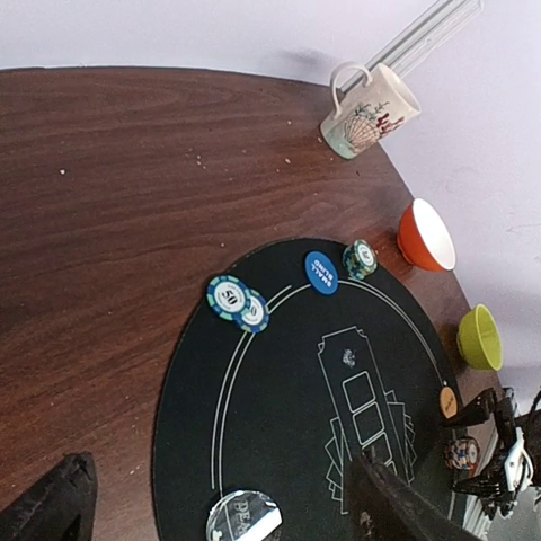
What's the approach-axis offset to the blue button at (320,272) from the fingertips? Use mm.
299 mm
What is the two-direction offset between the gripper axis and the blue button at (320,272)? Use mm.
right: 102 mm / down: 69 mm
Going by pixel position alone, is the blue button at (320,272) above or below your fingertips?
above
